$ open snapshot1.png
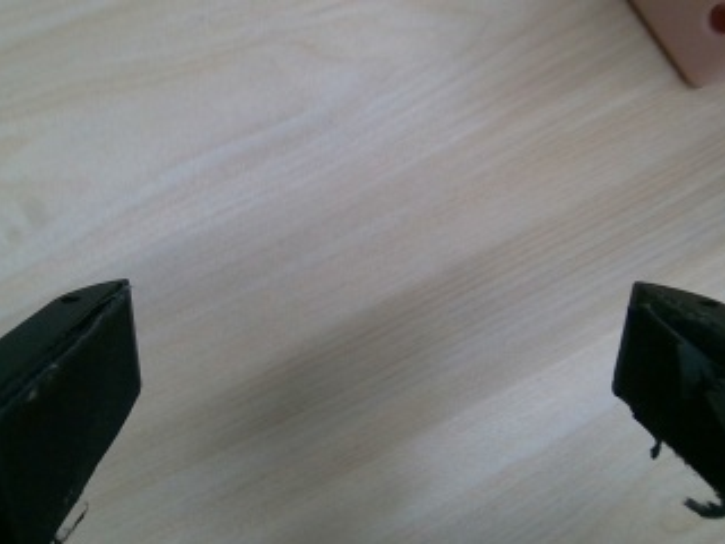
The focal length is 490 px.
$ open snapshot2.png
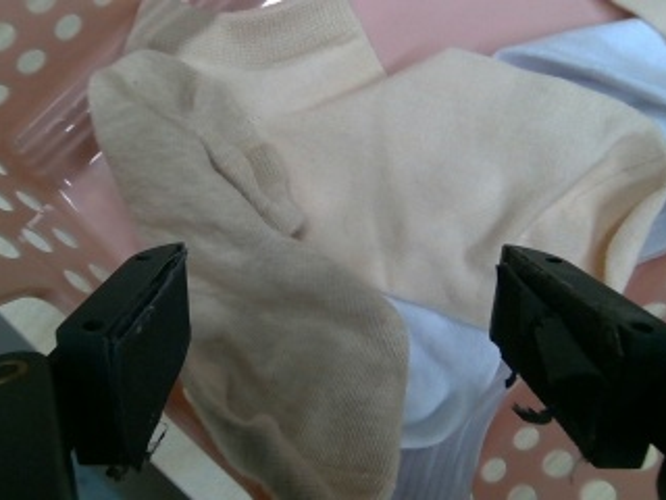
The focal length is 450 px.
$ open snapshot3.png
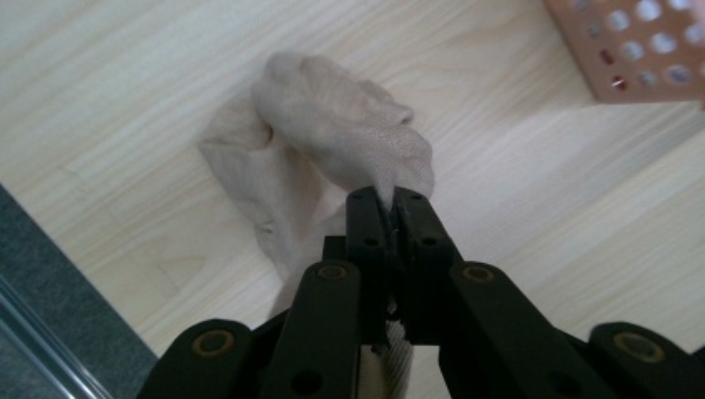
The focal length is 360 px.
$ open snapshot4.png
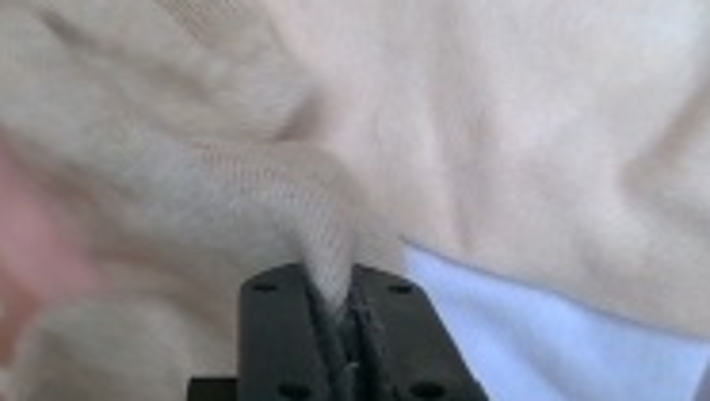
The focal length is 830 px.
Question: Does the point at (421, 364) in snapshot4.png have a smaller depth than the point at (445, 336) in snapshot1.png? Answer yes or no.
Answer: yes

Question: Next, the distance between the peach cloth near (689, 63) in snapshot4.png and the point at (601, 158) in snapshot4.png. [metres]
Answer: 0.019 m

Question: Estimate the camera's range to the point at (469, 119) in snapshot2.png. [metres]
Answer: 0.146 m

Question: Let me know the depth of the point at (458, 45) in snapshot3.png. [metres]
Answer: 0.192 m

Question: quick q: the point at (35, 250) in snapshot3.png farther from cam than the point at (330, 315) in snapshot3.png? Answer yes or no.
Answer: yes

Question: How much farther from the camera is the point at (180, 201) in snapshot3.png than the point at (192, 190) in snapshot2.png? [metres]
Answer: 0.068 m

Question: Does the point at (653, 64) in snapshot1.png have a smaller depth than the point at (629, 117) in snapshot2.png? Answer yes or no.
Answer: no

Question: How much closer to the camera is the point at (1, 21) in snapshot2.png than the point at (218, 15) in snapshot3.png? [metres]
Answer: 0.071 m

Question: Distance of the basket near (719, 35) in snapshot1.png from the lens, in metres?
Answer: 0.155 m

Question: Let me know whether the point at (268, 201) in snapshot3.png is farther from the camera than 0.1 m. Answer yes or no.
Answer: yes

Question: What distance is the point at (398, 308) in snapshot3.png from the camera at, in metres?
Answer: 0.087 m

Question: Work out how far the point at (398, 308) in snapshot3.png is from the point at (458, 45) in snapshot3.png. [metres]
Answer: 0.158 m

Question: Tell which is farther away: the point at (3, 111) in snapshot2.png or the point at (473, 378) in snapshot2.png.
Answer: the point at (473, 378) in snapshot2.png

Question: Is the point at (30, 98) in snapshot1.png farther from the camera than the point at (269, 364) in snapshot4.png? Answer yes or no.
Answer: yes

